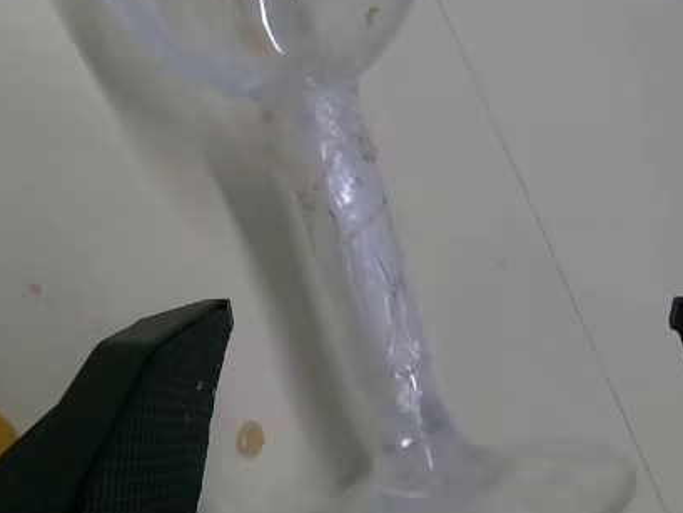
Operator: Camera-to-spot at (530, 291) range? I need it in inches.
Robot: 10.5
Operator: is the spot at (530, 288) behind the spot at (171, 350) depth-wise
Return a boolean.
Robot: True
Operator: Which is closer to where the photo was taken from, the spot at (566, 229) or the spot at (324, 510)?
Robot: spot at (324, 510)
